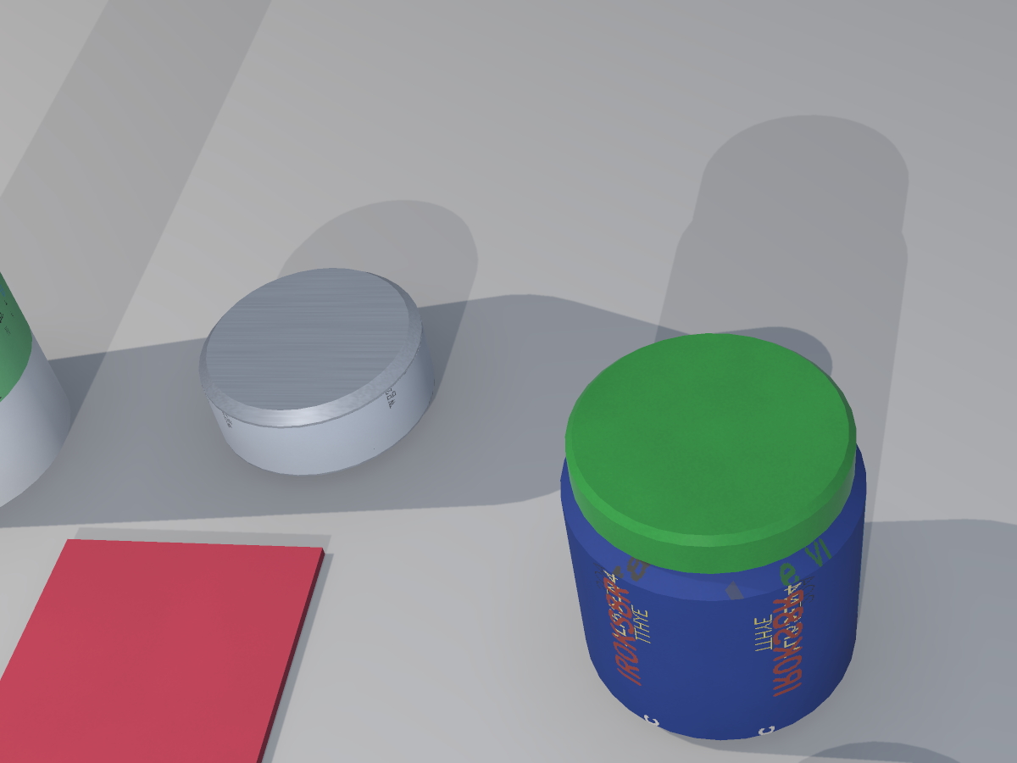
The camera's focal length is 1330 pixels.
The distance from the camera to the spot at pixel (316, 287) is 20.2 inches.
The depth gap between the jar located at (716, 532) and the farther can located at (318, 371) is 6.0 inches.
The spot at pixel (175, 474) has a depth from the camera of 19.7 inches.
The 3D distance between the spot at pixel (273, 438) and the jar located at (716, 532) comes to 7.9 inches.
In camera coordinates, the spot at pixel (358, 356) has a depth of 18.9 inches.
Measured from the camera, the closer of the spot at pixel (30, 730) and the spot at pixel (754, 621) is the spot at pixel (754, 621).
